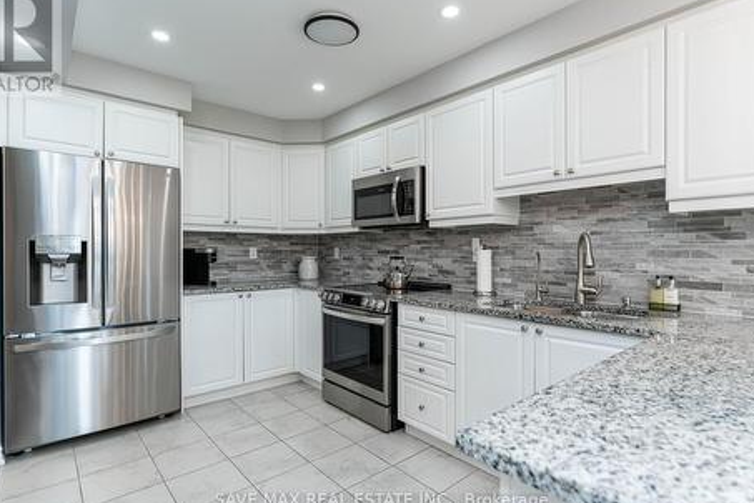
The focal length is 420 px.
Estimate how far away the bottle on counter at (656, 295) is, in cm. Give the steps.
Edge pixels: (656, 275), (656, 310)
Real size: about 17.0 cm
Size in the image = 310 - 275 = 35 px
Distance from the camera = focal length * real size / size in the image = 420 * 17.0 / 35 = 204.0 cm
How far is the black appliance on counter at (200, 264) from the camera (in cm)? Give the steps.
Edge pixels: (200, 247), (200, 286)
Real size: about 32.3 cm
Size in the image = 286 - 247 = 39 px
Distance from the camera = focal length * real size / size in the image = 420 * 32.3 / 39 = 347.8 cm
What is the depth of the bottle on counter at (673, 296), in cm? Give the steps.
Edge pixels: (670, 275), (673, 311)
Real size: about 17.2 cm
Size in the image = sqrt((673 - 670)^2 + (311 - 275)^2) = 36 px
Distance from the camera = focal length * real size / size in the image = 420 * 17.2 / 36 = 200.7 cm
